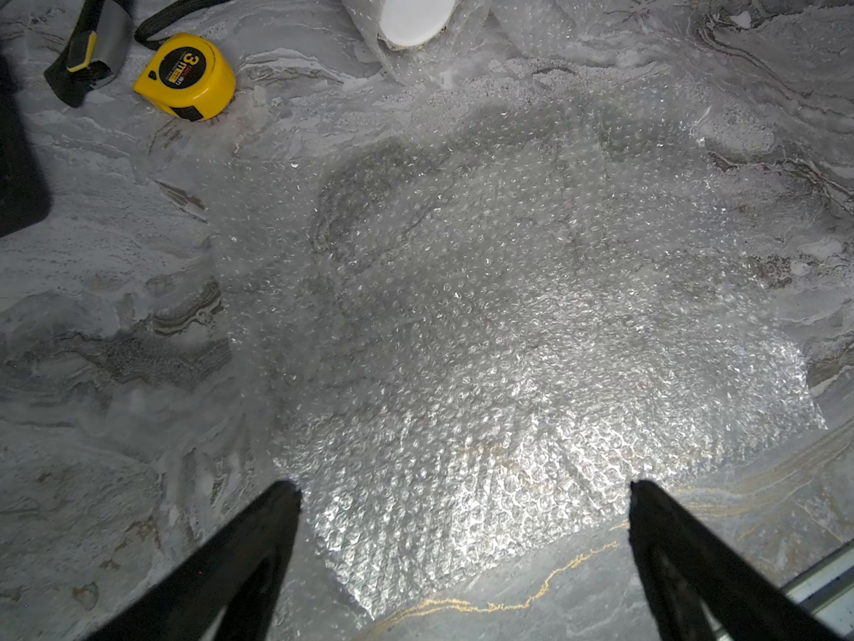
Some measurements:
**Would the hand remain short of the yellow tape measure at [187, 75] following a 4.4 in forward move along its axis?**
yes

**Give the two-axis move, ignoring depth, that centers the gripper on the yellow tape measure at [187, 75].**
About 8.3 in left and 4.4 in up.

